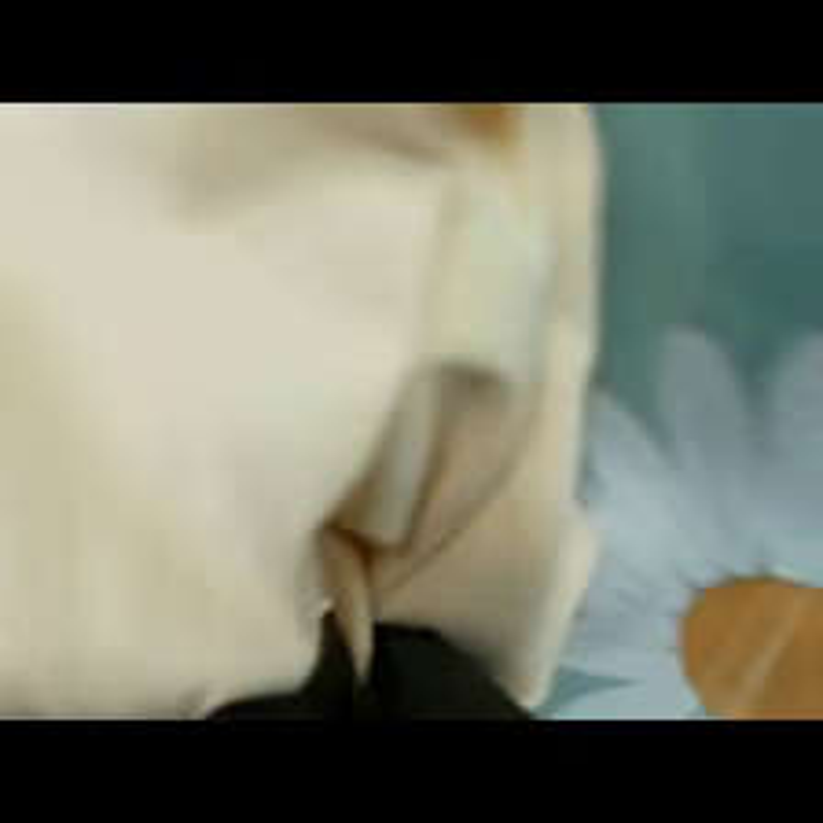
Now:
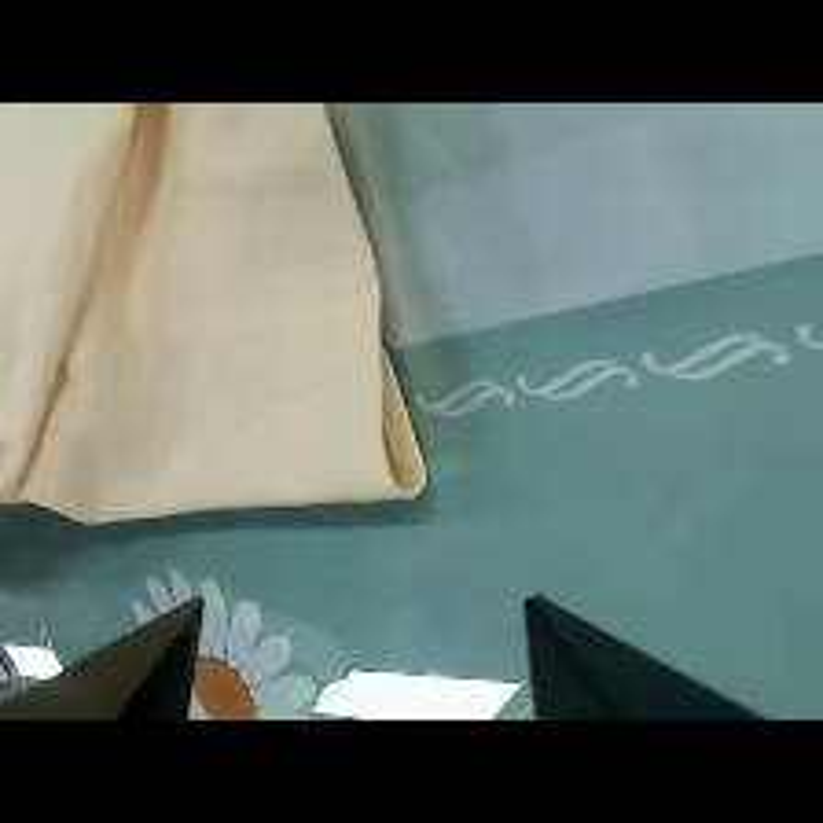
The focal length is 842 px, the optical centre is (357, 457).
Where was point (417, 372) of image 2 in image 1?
out of view
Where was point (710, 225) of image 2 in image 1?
out of view
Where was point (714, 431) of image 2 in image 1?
out of view
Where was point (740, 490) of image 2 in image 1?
out of view
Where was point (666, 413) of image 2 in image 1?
out of view
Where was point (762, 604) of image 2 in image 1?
out of view
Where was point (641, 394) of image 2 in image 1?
out of view
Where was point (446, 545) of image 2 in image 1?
out of view
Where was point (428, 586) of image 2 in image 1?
out of view
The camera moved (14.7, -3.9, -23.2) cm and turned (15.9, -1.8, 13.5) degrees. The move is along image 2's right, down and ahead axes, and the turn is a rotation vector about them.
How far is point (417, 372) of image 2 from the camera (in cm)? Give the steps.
Match in image 1: out of view, so can't triangulate
Depth by eye ≈ 25.6 cm
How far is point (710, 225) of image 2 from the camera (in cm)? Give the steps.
Match in image 1: out of view, so can't triangulate
Depth by eye ≈ 19.4 cm
